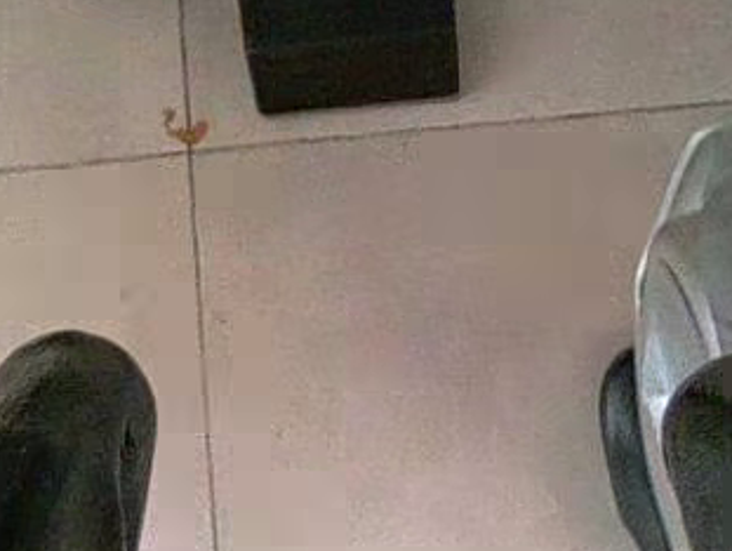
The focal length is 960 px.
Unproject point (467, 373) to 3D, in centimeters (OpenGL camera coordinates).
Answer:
(5.6, -5.4, -53.3)

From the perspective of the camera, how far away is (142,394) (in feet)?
0.32

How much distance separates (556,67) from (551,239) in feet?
0.31

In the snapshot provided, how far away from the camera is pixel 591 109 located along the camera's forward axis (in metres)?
0.54

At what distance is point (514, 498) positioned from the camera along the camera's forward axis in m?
0.53

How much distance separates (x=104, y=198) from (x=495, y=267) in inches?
9.05

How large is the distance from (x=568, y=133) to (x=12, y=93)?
1.061 feet

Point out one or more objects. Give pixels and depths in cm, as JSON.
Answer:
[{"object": "tiled floor", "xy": [370, 502], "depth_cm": 53.5}]

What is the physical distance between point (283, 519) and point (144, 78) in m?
0.27

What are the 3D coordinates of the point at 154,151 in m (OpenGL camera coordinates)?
(-0.123, 0.071, -0.564)

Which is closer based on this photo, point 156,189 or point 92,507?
point 92,507

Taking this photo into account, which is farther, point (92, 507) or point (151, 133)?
point (151, 133)

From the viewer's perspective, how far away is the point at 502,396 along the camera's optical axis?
20.85 inches

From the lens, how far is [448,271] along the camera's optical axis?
539 mm

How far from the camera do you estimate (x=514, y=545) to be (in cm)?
52.3

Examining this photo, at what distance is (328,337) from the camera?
0.54 m

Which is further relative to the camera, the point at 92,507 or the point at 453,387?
the point at 453,387

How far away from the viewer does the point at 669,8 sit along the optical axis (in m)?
0.53
